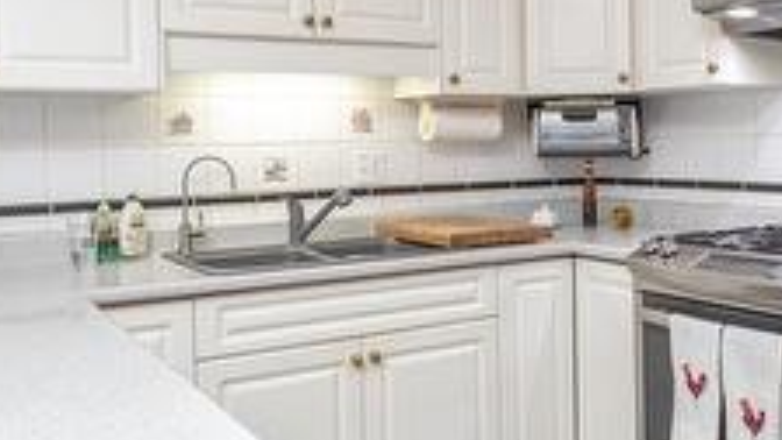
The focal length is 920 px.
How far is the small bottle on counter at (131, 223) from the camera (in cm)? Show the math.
Endpoints: (130, 197), (134, 258)
True size ~ 17.1 cm
Size in the image = sqrt((134 - 130)**2 + (258 - 197)**2) = 61 px
Distance from the camera = focal length * true size / size in the image = 920 * 17.1 / 61 = 257.9 cm
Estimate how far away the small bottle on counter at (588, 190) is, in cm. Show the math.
Endpoints: (589, 159), (589, 229)
True size ~ 25.6 cm
Size in the image = 229 - 159 = 70 px
Distance from the camera = focal length * true size / size in the image = 920 * 25.6 / 70 = 336.5 cm
